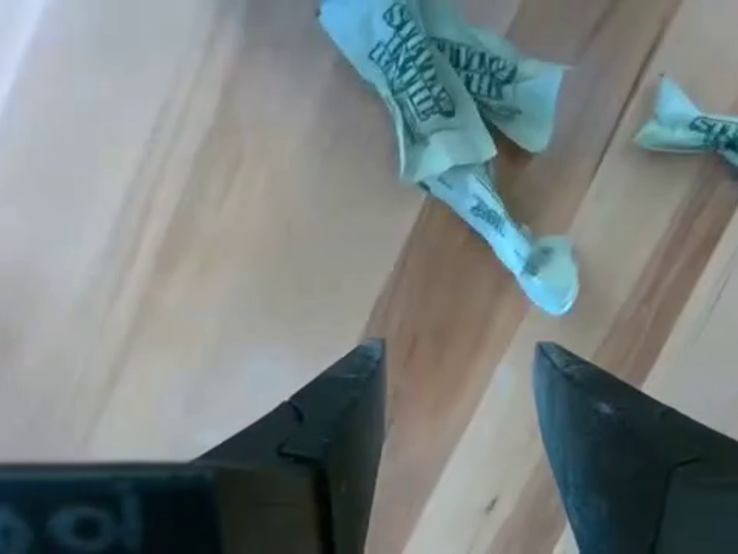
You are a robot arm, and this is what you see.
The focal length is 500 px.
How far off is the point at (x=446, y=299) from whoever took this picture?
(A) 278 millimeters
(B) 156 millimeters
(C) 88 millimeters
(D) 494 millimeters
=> B
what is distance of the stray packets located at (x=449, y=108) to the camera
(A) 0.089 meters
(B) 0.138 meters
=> B
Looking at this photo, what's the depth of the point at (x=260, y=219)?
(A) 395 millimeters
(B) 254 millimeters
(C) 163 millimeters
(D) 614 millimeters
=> C
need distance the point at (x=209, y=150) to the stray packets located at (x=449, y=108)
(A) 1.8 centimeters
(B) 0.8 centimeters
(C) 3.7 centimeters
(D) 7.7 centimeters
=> D
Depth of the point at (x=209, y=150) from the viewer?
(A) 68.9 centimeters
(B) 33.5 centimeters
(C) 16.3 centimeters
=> C
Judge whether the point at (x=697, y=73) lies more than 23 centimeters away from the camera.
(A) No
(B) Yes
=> A
